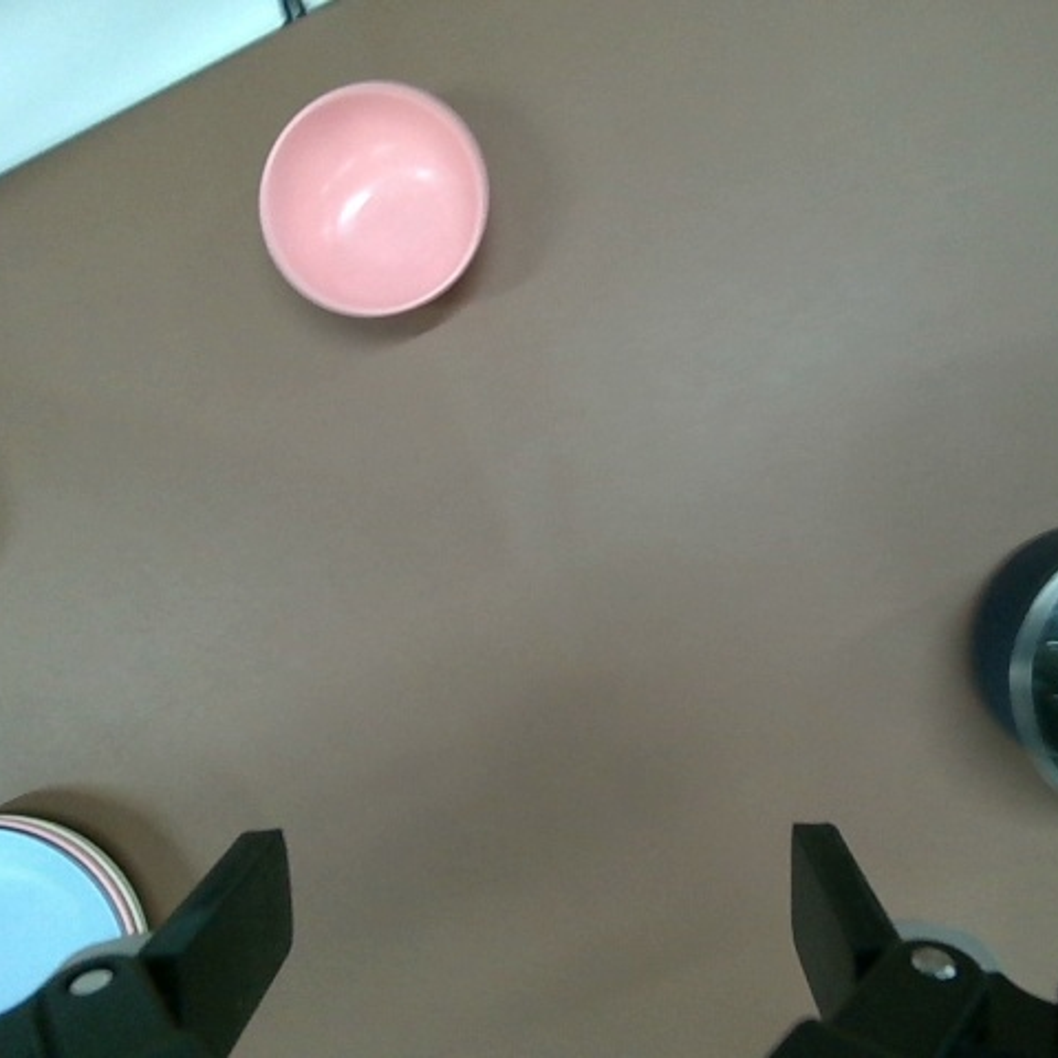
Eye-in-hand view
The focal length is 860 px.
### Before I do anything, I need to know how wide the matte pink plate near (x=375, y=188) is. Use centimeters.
13.5 cm

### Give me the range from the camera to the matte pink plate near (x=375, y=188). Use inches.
21.1 in

